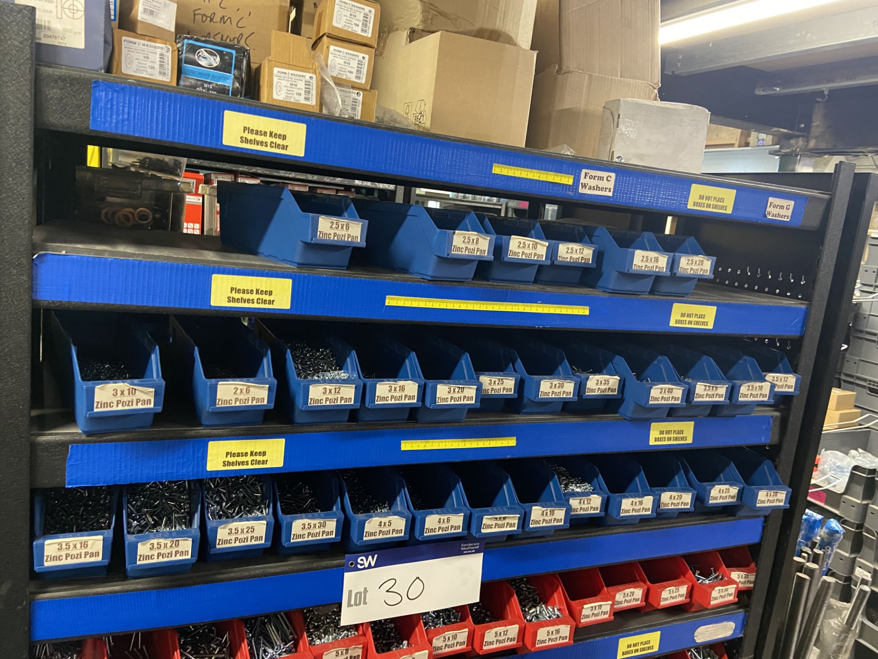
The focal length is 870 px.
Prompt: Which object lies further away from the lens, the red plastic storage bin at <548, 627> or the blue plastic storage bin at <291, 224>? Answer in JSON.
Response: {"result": "red plastic storage bin"}

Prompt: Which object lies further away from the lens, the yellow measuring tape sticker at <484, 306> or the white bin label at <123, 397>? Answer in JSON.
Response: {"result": "yellow measuring tape sticker"}

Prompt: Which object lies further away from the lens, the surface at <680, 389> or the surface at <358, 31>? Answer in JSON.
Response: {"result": "surface at <680, 389>"}

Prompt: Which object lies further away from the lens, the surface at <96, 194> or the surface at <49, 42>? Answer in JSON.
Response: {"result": "surface at <96, 194>"}

